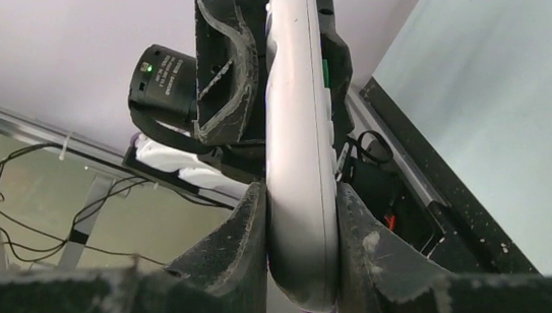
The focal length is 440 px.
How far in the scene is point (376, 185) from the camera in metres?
0.46

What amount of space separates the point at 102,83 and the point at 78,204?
223 mm

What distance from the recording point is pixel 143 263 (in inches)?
33.98

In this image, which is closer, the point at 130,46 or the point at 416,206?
the point at 416,206

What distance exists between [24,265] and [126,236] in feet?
0.54

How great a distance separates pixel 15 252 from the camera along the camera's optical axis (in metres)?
0.76

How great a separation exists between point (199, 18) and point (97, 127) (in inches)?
21.70

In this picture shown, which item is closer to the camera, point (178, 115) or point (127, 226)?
point (178, 115)

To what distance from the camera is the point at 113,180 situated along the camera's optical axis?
76.3cm

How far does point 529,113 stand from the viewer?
354 mm

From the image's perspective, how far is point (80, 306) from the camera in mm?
34

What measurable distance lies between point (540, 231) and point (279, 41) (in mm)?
258

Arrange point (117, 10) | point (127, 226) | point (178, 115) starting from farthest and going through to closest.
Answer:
point (127, 226), point (117, 10), point (178, 115)

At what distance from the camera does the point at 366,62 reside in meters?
0.73

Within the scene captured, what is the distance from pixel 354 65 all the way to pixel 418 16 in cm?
15.1

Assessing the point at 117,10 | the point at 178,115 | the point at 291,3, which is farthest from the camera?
the point at 117,10

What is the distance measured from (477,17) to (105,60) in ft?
1.74

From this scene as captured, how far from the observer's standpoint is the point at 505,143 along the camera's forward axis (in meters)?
0.37

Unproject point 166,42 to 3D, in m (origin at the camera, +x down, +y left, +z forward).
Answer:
(-0.175, 0.167, 0.676)

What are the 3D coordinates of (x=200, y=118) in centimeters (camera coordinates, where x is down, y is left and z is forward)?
(-2.0, 3.9, 23.1)

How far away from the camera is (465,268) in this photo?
0.35m

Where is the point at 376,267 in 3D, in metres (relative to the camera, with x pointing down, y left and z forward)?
(0.020, -0.018, 0.078)

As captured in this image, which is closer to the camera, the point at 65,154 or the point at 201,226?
the point at 65,154
